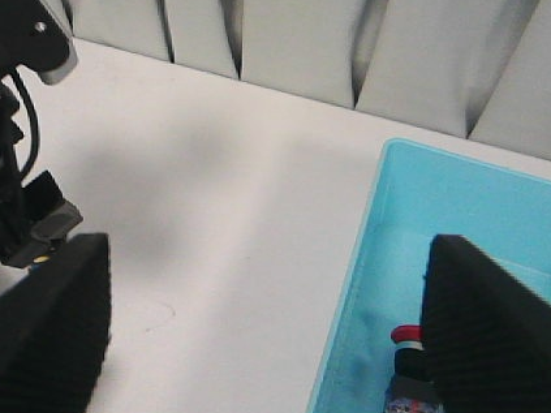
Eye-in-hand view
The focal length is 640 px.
Question: To aim at the red cap, where should the TCP go, across and up or down, in cm?
Answer: Go 9.6 cm to the right and 22.7 cm down.

Question: How far must the end effector move forward until its tips are level with the red cap, in cm?
Answer: 27.6 cm.

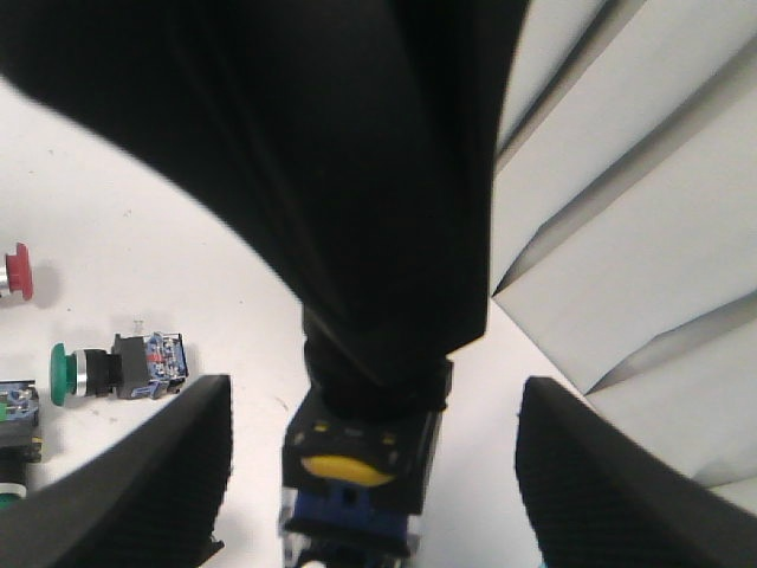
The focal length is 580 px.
Question: How far must the end effector move forward until its tips are level with the red cap, in cm?
Answer: 25.3 cm.

